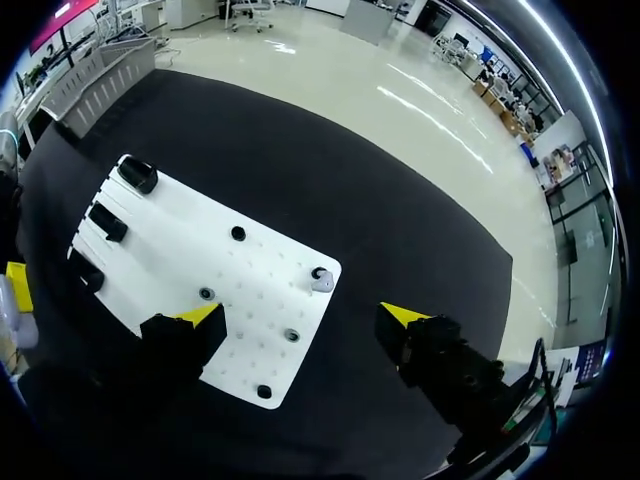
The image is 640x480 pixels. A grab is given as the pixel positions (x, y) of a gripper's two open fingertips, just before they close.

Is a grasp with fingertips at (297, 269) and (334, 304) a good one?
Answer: Yes

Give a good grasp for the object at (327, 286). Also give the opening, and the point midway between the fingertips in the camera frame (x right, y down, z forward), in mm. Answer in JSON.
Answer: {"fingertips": [[298, 271], [336, 298]], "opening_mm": 41, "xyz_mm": [8, 44, 179]}

